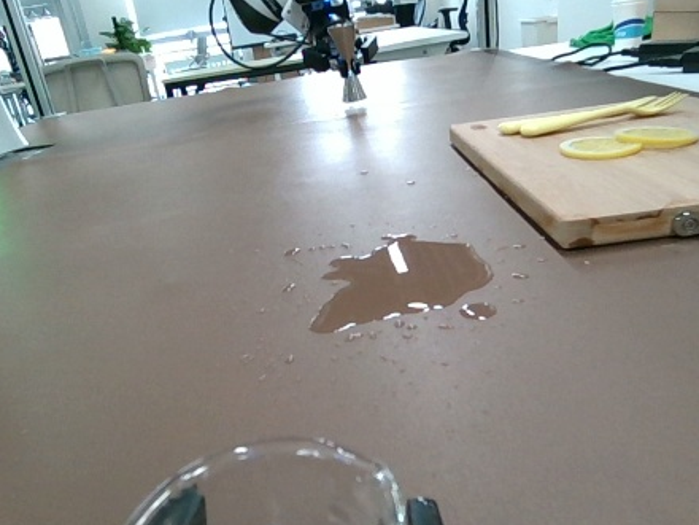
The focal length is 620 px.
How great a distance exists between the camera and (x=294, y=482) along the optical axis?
5.28 inches

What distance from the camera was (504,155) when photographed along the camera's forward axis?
49.7 centimetres

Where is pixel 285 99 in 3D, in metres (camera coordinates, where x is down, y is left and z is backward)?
(-0.318, 0.126, -1.231)

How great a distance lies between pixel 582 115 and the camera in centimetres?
55.8

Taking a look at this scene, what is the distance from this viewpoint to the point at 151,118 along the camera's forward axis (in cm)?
126.0

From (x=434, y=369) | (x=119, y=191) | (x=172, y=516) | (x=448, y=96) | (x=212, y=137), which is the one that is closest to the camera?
(x=172, y=516)

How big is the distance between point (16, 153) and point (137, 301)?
2.764 ft

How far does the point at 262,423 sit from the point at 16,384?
0.453 ft

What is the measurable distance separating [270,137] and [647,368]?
2.234 ft

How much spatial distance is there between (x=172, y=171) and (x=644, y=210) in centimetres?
53.6

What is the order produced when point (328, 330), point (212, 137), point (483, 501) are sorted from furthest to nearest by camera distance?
point (212, 137) > point (328, 330) > point (483, 501)

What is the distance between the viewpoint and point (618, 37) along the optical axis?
1360 mm

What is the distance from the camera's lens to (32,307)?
379 mm

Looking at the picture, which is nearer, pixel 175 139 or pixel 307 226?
pixel 307 226

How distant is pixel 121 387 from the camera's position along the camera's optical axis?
0.894ft

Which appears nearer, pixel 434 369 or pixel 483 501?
pixel 483 501

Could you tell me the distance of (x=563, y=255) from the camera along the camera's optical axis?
0.34 meters

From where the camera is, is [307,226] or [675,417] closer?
[675,417]

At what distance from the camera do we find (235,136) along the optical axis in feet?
2.94

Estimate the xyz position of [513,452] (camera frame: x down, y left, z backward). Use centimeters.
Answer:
(6.2, -5.4, -19.8)

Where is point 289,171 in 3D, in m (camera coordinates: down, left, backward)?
(-0.092, 0.061, -0.636)

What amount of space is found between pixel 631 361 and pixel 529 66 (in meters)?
1.05

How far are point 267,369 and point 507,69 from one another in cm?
107.2
